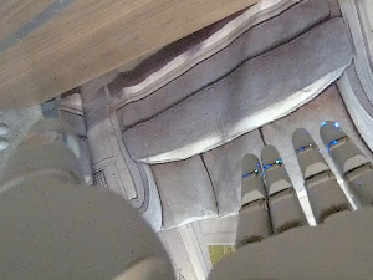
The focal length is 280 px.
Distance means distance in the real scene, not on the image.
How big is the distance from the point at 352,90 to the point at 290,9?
0.565 ft

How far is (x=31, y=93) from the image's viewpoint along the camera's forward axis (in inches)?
29.58

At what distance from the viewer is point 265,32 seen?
0.504 m

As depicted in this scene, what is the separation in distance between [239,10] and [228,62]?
0.300 feet

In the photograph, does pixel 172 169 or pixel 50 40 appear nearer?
pixel 50 40

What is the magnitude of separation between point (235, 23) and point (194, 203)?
39.5cm

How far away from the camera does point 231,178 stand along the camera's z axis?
590 mm

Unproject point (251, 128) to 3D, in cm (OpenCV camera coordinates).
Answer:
(13.1, -2.0, 53.6)

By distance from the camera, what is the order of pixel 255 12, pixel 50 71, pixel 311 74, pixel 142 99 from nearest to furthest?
pixel 311 74 → pixel 255 12 → pixel 50 71 → pixel 142 99

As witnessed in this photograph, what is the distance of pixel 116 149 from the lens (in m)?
0.782

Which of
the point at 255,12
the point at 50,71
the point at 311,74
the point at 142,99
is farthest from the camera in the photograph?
the point at 142,99

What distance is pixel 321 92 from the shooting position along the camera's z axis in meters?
0.452

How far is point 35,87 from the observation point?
0.708 m

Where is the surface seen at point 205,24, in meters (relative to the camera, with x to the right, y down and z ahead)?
(0.042, -0.204, 0.551)

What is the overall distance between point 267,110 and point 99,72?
0.404 meters

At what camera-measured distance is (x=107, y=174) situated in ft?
2.663

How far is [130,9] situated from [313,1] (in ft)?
0.974

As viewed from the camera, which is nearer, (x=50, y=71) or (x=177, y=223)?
(x=50, y=71)

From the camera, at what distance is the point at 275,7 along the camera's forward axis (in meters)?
0.489

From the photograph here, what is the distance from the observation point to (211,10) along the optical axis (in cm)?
49.7

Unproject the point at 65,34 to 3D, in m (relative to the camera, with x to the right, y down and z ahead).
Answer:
(-0.172, -0.143, 0.475)

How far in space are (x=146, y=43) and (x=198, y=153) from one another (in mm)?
244

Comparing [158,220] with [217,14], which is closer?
[217,14]
